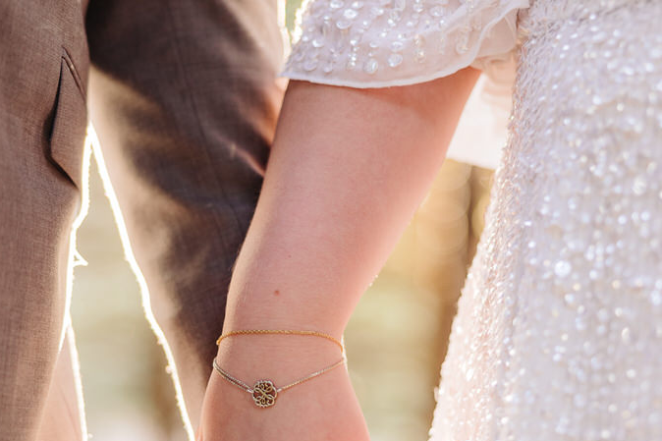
the gold chain bracelet at pixel (269, 388) ↔ the spot at (549, 150) distance (centimeters) = 18.9
the spot at (270, 426) distance from lens (centimeters) = 81.9
viewer distance to the gold chain bracelet at pixel (269, 388) (centimeters) = 82.3
farther object (the spot at (234, 63) | the spot at (549, 150)) = spot at (234, 63)
the spot at (59, 173) camera distance (centimeters) = 84.0
the spot at (59, 173) / the spot at (270, 426) distance (centimeters) = 17.4
